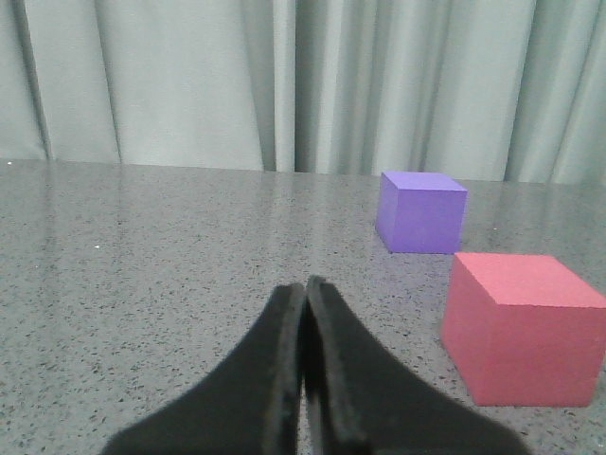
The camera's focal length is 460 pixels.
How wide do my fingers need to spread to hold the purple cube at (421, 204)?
7.9cm

